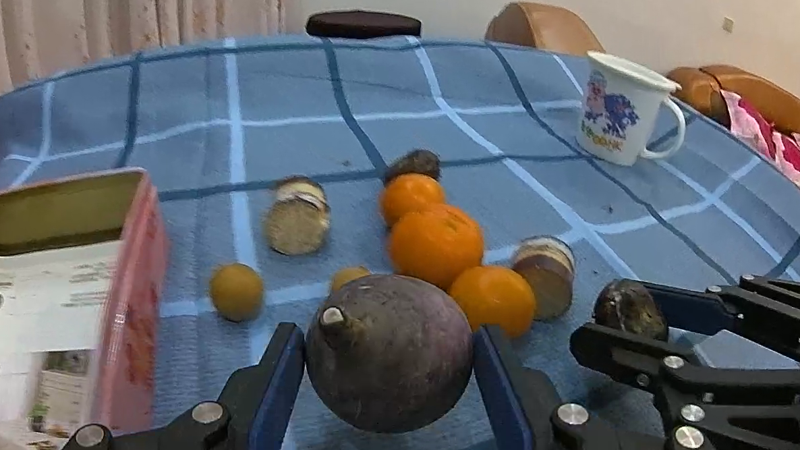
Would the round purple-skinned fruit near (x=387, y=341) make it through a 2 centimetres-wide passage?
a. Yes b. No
b
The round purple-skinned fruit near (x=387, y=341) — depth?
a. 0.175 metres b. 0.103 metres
b
